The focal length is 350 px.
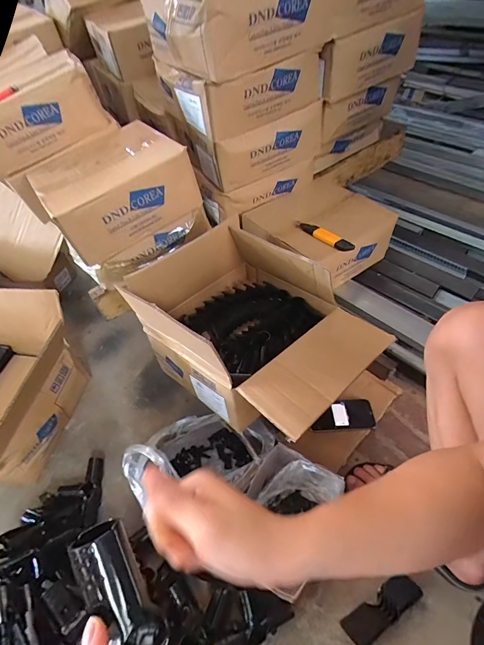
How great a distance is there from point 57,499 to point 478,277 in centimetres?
115.8

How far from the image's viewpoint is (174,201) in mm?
838

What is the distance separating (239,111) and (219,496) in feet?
2.703

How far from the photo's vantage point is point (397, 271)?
100.1 cm

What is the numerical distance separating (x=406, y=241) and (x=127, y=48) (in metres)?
1.113

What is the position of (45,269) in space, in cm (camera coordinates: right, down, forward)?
(-62.1, -16.8, 111.4)

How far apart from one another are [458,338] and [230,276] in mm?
574

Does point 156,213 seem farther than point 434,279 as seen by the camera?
No

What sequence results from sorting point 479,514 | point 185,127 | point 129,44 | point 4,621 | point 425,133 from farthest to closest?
point 425,133 > point 129,44 > point 185,127 > point 4,621 > point 479,514

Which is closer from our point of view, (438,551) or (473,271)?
(438,551)

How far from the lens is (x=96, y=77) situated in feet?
4.686

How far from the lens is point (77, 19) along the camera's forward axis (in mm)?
1281

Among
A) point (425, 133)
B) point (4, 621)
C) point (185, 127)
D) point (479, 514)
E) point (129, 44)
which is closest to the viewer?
point (479, 514)

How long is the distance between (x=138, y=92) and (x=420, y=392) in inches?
50.44

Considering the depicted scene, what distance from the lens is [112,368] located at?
3.195 feet

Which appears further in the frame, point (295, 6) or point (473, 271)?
point (473, 271)

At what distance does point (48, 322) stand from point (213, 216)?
20.21 inches

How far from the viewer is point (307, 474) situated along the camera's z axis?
634 millimetres

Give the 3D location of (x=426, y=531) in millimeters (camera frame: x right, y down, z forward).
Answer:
(164, 187, 315)

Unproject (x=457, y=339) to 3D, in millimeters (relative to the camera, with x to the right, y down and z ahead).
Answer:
(262, 21, 429)

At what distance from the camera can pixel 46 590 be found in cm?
55.5

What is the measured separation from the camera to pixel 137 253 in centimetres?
86.6

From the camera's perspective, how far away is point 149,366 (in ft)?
3.084
